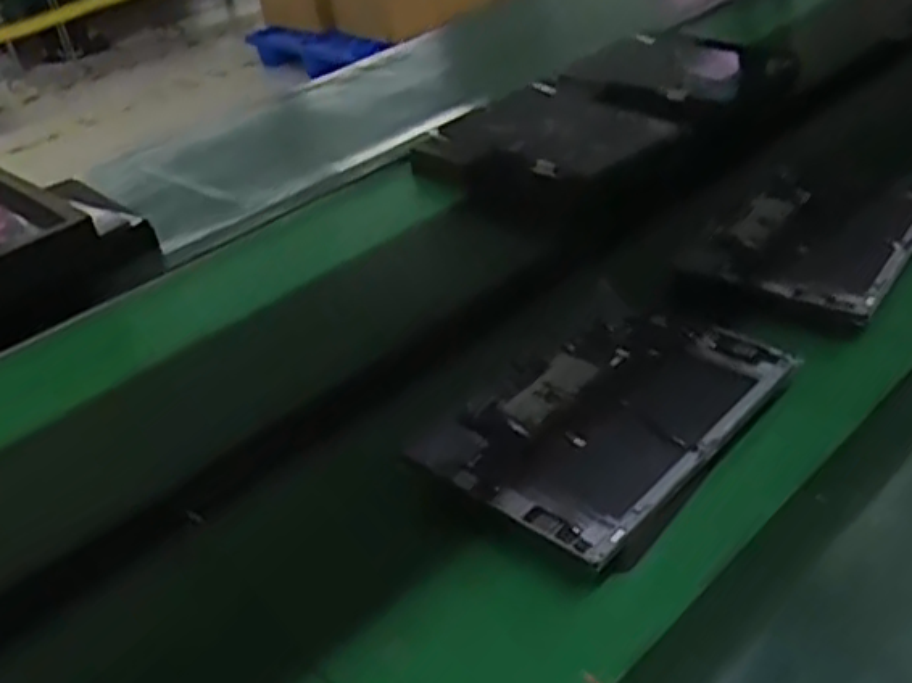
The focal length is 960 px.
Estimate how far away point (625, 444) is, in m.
0.690
